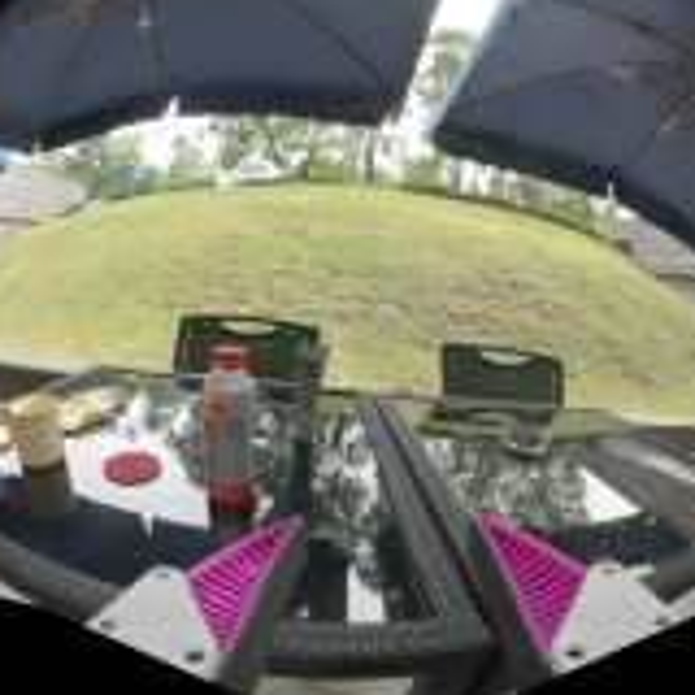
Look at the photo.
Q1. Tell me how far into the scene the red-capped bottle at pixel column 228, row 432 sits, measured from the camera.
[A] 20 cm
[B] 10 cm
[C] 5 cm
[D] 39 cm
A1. D

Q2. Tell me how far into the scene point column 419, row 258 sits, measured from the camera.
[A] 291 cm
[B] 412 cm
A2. B

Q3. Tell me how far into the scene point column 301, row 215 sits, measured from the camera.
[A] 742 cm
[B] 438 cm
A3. B

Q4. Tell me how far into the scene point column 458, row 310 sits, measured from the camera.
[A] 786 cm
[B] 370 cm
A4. B

